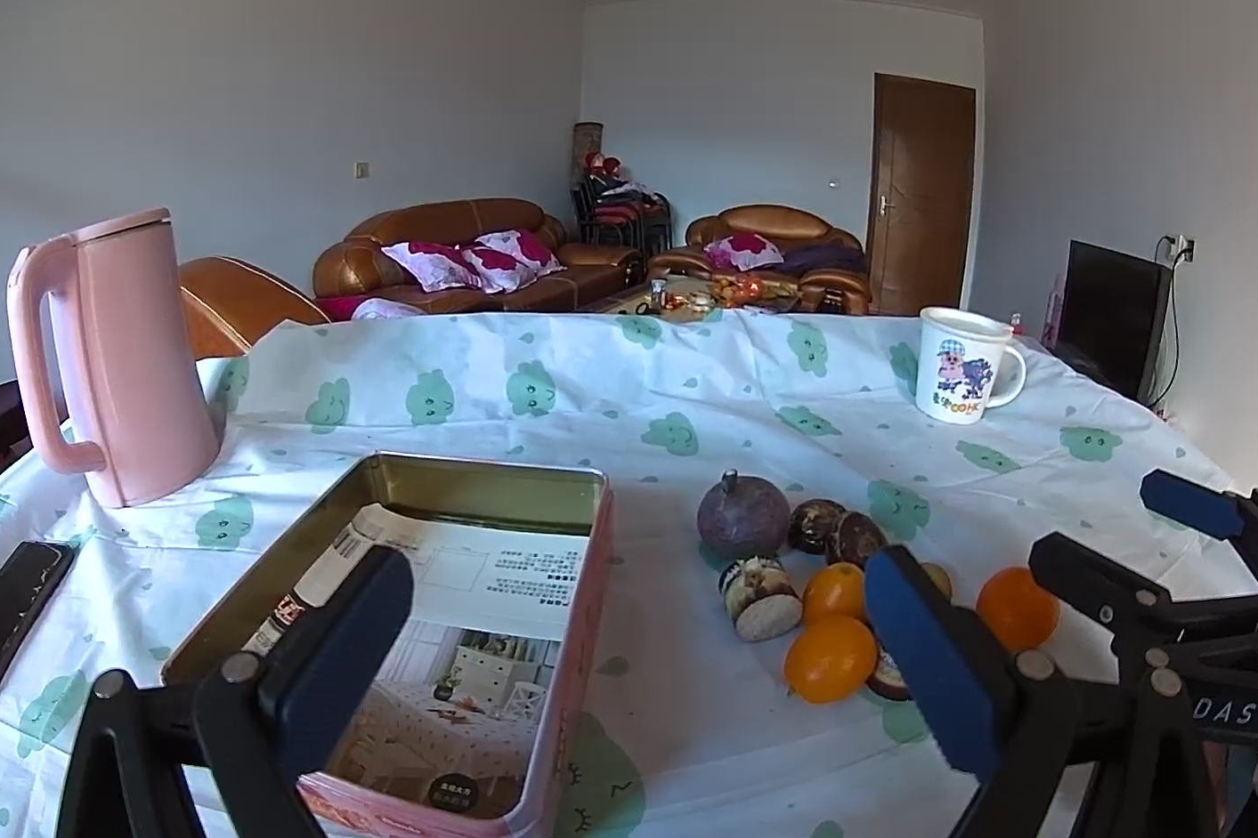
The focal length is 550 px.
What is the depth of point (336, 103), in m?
2.268
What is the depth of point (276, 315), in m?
1.097
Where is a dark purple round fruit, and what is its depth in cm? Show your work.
Location: (742, 519)
Edges: (699, 507), (786, 530)
Apparent size = sqrt((786 - 699)^2 + (530 - 507)^2) = 90 px
Actual size ≈ 4.8 cm
Depth = focal length * actual size / apparent size = 550 * 4.8 / 90 = 29.3 cm
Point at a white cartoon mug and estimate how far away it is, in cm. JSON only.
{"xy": [961, 346], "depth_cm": 43.7}
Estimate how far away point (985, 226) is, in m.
3.507
